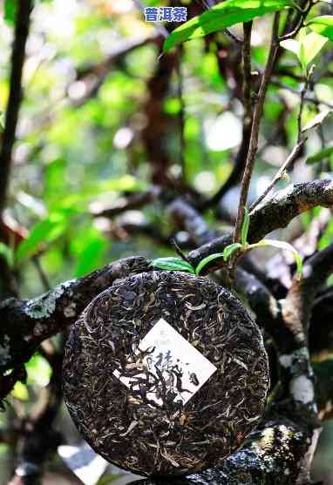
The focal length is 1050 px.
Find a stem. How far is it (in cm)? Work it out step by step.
Position in the image: (256, 127)
Opposite edges: (235, 240), (277, 12)
Apparent size = √((277 - 235)² + (240 - 12)²) = 232 px
Actual size ≈ 22.3 cm
Distance from the camera = focal length × actual size / apparent size = 1050 × 22.3 / 232 = 100.9 cm
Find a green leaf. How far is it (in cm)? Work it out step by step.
Position in the image: (282, 246)
Opposite edges: (252, 244), (302, 261)
Apparent size = √((302 - 252)² + (261 - 244)²) = 53 px
Actual size ≈ 5.2 cm
Distance from the camera = focal length × actual size / apparent size = 1050 × 5.2 / 53 = 103.0 cm
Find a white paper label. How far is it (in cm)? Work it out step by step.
Position in the image: (166, 367)
Opposite edges: (113, 372), (214, 367)
Apparent size = √((214 - 113)² + (372 - 367)²) = 101 px
Actual size ≈ 9.7 cm
Distance from the camera = focal length × actual size / apparent size = 1050 × 9.7 / 101 = 100.8 cm
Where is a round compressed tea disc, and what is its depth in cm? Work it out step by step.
Position in the image: (166, 373)
Opposite edges: (70, 336), (261, 413)
Apparent size = √((261 - 70)² + (413 - 336)²) = 206 px
Actual size ≈ 20.0 cm
Distance from the camera = focal length × actual size / apparent size = 1050 × 20.0 / 206 = 101.9 cm
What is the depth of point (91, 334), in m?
1.035
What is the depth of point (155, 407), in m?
0.997
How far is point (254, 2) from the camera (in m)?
1.010
